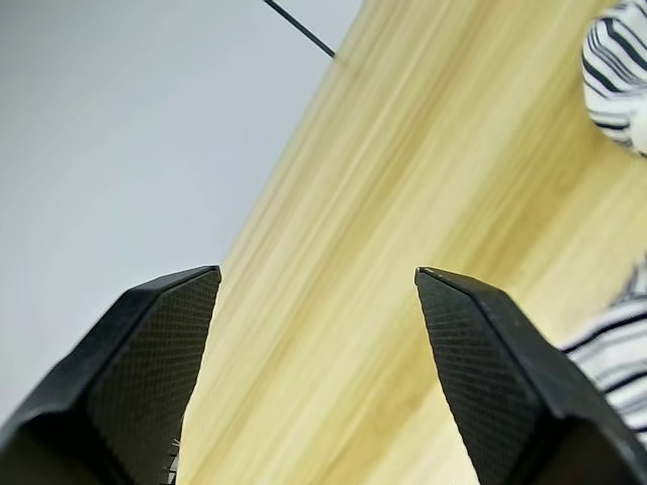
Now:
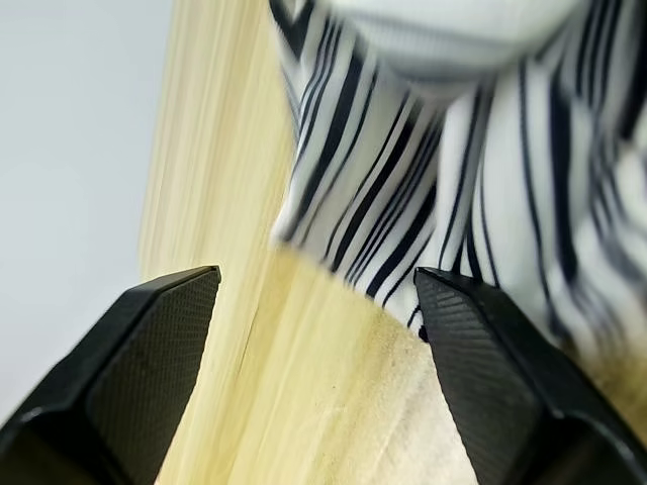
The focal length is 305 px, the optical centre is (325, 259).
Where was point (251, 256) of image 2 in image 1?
[350, 394]
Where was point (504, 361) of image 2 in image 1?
on the gripper
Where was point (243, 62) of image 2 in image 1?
[372, 229]
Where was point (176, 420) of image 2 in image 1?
on the gripper
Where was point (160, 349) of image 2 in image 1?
on the gripper
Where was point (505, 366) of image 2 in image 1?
on the gripper
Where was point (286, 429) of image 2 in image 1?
out of view
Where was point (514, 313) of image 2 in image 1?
on the gripper
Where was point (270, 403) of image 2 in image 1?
out of view
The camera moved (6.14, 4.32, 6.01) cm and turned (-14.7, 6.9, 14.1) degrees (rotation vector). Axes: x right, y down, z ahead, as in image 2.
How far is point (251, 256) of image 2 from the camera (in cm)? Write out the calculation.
Match in image 1: (350, 394)
Lens distortion: small
With the camera's turn undone = (350, 394) rotated by (14.7, -6.9, -14.1) degrees = (333, 303)
Disparity in x = 333 - 251 = 82 px
Pixels from centre = 333 - 325 = 8 px
Depth = (focal length × move right - pixels from centre × move ahead) / disparity = (305 × 6.14 - 8 × 6.01) / 82 = (1872.7 - 48.08) / 82 = 1824.62 / 82 = 22.3 cm
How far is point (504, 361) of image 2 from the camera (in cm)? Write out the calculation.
Match in image 1: it moves with the camera, so can't triangulate
Depth by eye ≈ 5.5 cm
